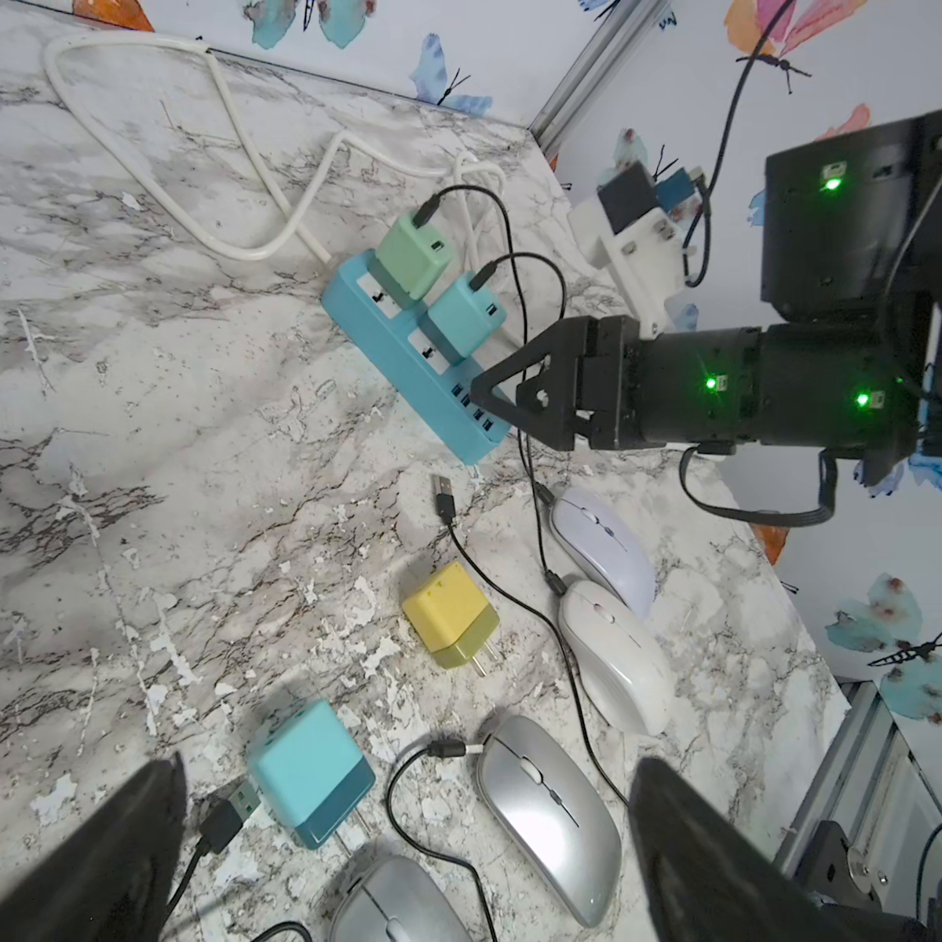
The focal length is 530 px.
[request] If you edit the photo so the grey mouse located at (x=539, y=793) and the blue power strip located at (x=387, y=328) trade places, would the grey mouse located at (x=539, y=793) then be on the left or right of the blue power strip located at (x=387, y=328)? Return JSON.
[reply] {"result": "left"}
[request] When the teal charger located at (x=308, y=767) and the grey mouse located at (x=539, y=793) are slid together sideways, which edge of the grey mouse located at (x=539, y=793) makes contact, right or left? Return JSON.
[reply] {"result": "left"}
